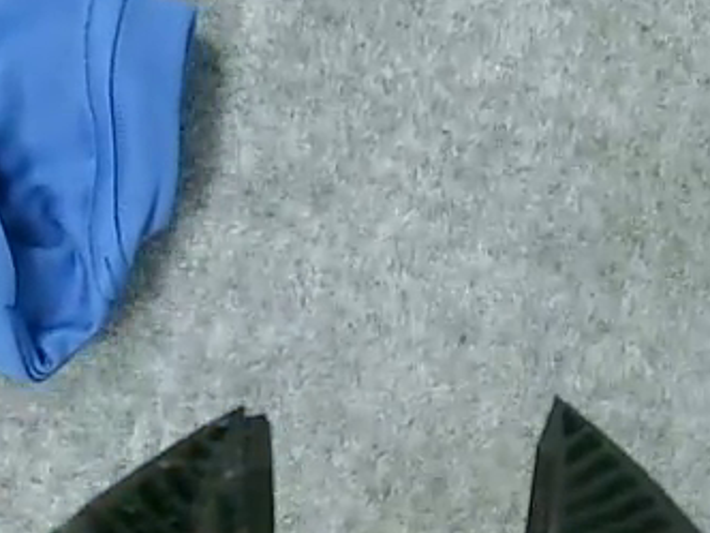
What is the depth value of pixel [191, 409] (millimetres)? 261
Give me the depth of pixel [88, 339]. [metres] 0.239
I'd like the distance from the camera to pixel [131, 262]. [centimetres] 25.3
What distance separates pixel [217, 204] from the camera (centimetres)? 25.6
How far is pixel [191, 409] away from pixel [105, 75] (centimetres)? 9.1
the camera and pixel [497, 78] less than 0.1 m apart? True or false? False.
